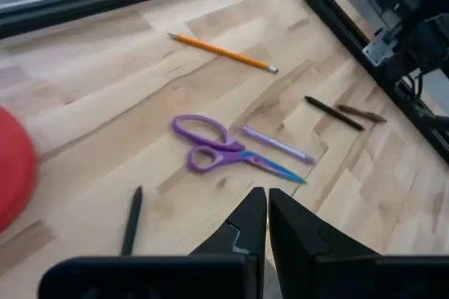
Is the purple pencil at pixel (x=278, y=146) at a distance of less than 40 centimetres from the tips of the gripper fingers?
Yes
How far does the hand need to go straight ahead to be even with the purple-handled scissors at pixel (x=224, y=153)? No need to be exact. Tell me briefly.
Looks like 23 centimetres.
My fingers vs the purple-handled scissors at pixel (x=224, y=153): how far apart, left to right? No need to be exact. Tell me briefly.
Something like 4 centimetres to the left.
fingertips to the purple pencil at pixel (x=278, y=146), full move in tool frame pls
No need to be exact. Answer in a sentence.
You'd move 4 centimetres to the right, 7 centimetres down and 29 centimetres forward.
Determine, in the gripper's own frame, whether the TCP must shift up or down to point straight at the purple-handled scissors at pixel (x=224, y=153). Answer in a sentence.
You'd move down.
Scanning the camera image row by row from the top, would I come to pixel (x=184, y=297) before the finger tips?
No.
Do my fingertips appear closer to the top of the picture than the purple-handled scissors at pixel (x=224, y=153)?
No.
